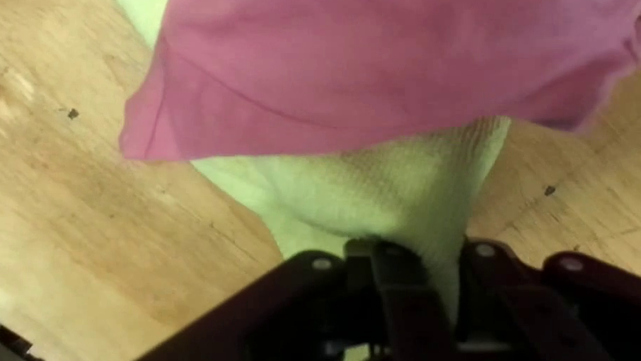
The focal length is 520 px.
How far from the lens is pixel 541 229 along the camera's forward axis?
0.31m

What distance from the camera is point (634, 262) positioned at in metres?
0.31

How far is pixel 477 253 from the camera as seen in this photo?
128mm

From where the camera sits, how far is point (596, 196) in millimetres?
297

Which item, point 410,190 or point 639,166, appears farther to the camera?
point 639,166

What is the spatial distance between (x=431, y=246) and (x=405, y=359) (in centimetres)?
5.6

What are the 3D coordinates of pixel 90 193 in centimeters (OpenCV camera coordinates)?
(-13.4, 0.8, 30.2)

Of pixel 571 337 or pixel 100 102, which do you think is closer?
pixel 571 337

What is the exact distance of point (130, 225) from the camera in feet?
1.02

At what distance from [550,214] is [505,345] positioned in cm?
22.5

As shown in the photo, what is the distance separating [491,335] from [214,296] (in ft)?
0.80

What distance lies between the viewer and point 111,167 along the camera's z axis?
11.64 inches

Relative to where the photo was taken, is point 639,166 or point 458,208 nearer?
point 458,208

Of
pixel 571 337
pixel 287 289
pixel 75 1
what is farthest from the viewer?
pixel 75 1

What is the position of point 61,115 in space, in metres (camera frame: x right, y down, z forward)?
(-0.143, -0.036, 0.284)

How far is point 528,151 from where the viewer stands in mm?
287

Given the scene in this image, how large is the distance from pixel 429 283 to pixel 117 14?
0.23 m

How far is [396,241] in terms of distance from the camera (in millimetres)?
134

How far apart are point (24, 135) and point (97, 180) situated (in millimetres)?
46

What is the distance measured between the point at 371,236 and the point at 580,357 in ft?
0.22

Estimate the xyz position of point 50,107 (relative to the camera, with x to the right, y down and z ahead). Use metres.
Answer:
(-0.148, -0.040, 0.283)

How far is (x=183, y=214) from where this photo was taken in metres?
0.31

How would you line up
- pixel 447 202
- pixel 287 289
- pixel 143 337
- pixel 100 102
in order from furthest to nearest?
pixel 143 337, pixel 100 102, pixel 447 202, pixel 287 289
